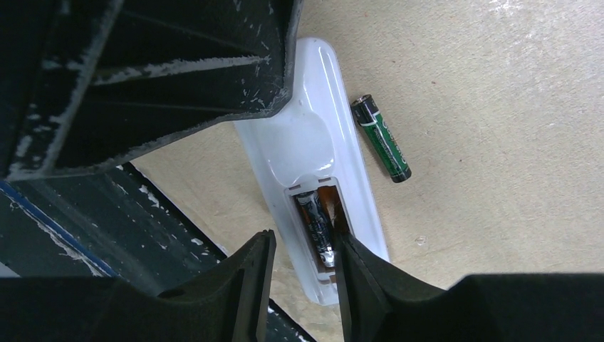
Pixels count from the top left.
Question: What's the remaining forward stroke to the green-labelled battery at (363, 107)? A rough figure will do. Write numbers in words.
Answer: three centimetres

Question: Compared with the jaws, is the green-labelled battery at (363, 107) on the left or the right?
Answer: right

